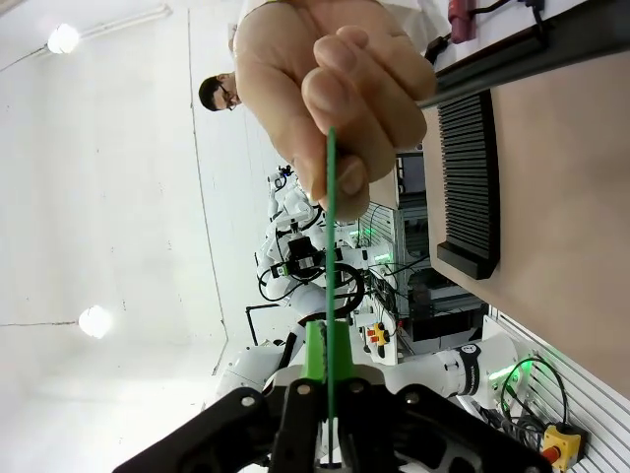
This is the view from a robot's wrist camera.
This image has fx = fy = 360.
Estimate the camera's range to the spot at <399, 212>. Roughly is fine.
~1.8 m
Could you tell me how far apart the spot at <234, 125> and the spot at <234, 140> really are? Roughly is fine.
~0.2 m
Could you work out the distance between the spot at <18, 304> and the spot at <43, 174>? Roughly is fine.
~2.3 m
